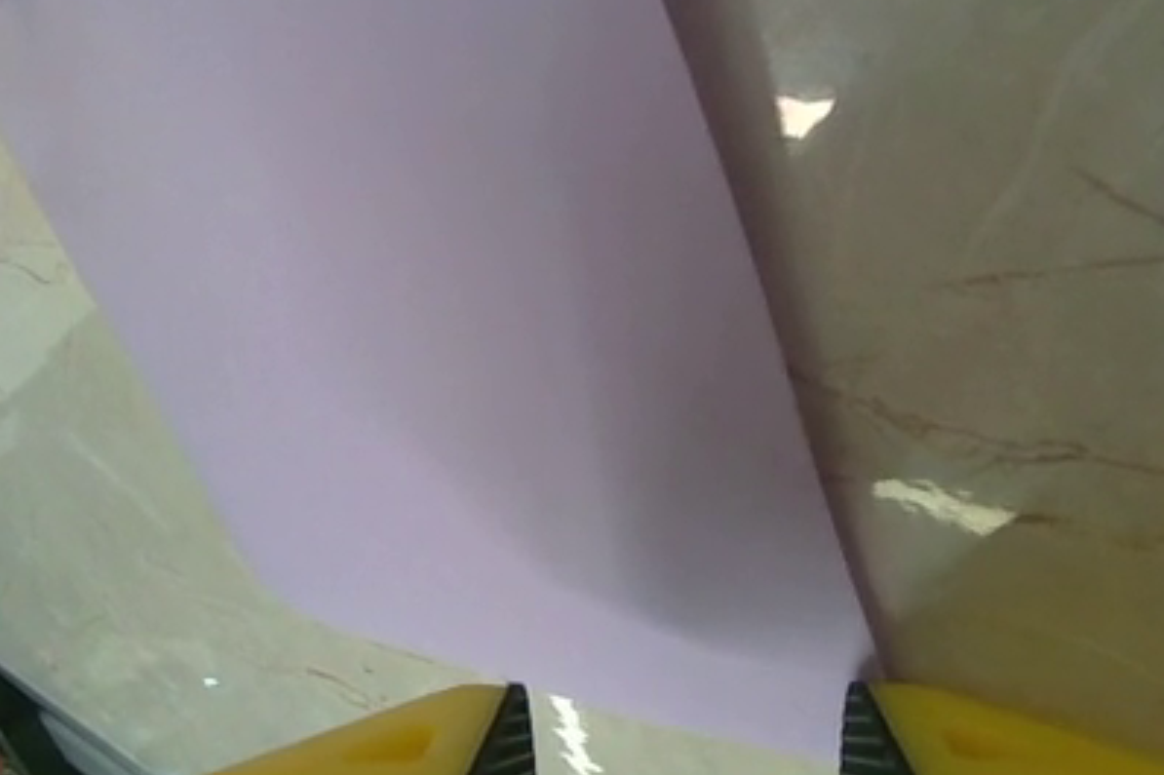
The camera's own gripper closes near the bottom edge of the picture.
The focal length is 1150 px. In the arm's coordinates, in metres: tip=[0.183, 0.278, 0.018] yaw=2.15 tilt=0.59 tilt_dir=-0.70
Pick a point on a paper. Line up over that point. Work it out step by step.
Paper: pixel (331, 130)
Where the gripper would land: (752, 648)
Error right in the image ≈ -0.040 m
Error up in the image ≈ 0.039 m
Image right, in the arm's axes = (cos(yaw), sin(yaw)) = (cos(2.15), sin(2.15)) = (-0.547, 0.837)
Image up, in the arm's axes = (-sin(yaw), cos(yaw)) = (-0.837, -0.547)
Move = error right · image right + error up · image up = -0.040 · (-0.547, 0.837) + 0.039 · (-0.837, -0.547) = (-0.011, -0.055) m
Target = tip + move = (0.183, 0.278) + (-0.011, -0.055) = (0.172, 0.223) m
Distance to move = √((-0.011)² + (-0.055)²) = 0.056 m
Lined up to begin with (within 0.02 m)? 0.056 ≥ 0.02, so no
